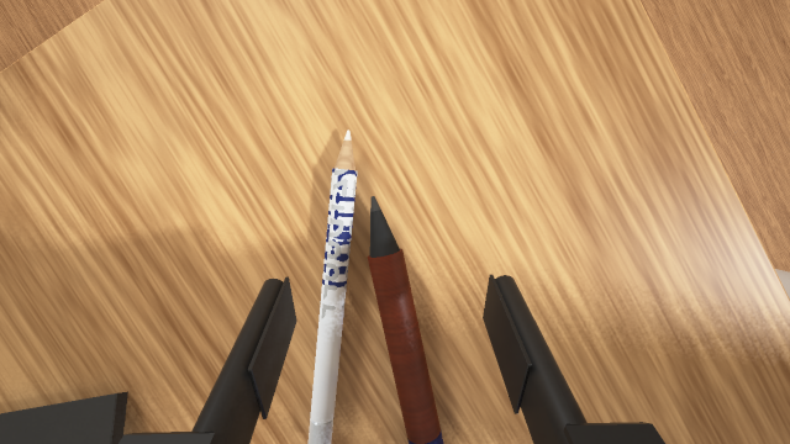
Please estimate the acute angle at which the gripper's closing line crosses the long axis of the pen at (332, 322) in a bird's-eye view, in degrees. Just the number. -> 83
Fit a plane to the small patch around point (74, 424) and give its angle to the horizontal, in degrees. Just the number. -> 26
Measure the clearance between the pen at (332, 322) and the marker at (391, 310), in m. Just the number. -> 0.007
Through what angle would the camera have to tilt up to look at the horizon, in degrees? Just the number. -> 84
